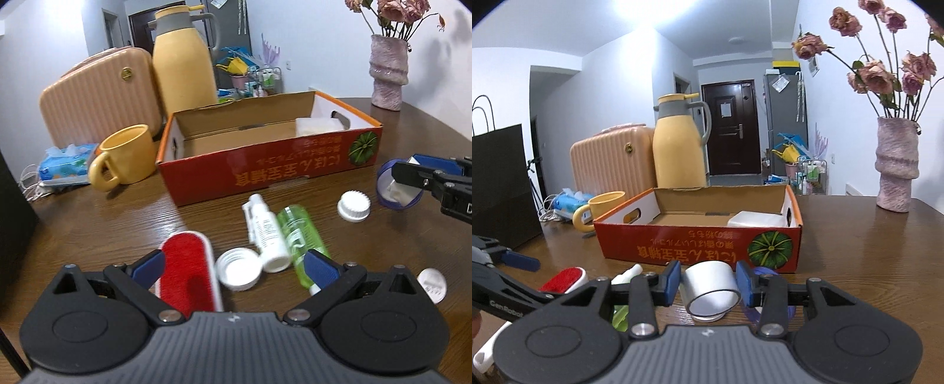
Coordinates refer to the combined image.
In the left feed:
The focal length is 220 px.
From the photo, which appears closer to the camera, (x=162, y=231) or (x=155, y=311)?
(x=155, y=311)

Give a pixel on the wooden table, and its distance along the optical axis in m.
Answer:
(118,216), 0.298 m

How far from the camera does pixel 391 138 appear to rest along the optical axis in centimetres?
38.4

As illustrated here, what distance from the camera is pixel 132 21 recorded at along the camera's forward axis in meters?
3.053

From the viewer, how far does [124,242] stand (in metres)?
0.256

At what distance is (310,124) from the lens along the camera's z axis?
14.10 inches

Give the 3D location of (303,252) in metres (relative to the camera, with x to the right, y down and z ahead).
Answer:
(0.060, 0.048, 0.183)

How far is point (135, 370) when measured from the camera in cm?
3.5

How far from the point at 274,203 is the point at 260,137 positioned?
0.200 m

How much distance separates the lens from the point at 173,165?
25.2 cm

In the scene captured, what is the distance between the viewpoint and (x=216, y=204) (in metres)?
0.290

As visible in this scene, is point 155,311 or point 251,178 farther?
point 251,178

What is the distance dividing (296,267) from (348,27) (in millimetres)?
1244

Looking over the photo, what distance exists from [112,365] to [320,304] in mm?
66

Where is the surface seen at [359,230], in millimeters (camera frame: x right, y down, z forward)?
(142, 37, 223)

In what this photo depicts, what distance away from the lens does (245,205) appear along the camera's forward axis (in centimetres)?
26.1

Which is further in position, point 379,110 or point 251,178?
point 379,110

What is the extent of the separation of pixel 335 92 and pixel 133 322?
143.7cm
